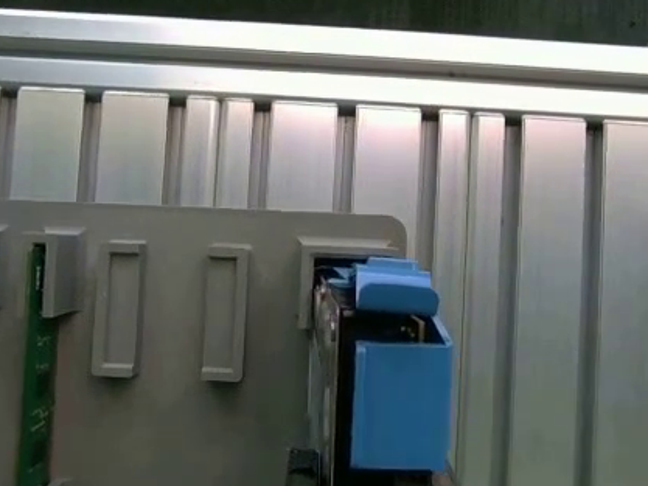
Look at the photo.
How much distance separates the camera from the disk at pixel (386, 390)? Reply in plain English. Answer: It's about 5 in away.
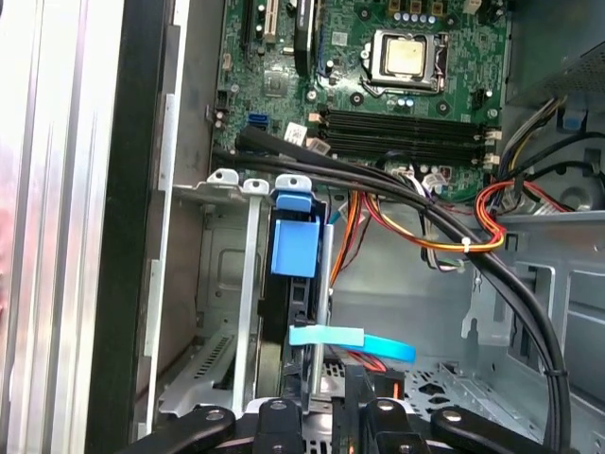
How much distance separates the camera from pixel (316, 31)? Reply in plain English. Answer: It's about 10 in away.
